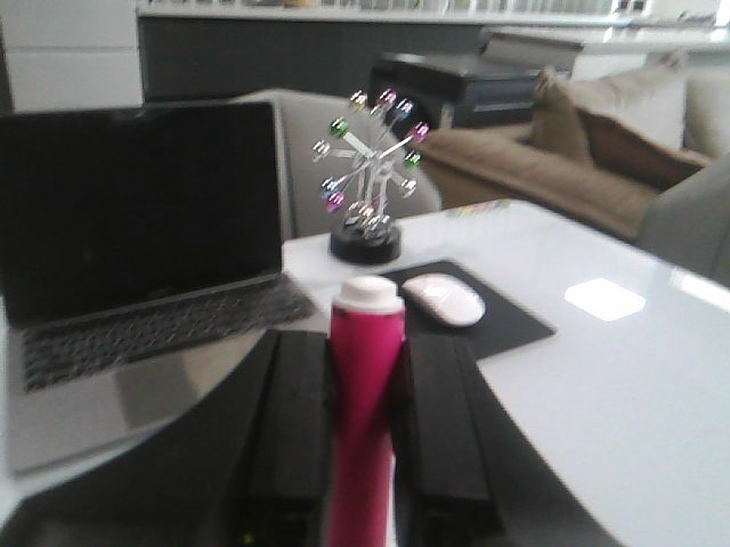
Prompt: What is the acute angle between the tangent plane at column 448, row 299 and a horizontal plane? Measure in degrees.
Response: 5

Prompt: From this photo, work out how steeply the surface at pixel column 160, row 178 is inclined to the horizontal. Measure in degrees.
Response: 81

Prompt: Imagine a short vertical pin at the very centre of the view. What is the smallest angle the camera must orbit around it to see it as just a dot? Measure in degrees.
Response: 62

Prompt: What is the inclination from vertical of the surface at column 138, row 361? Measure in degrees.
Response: 89

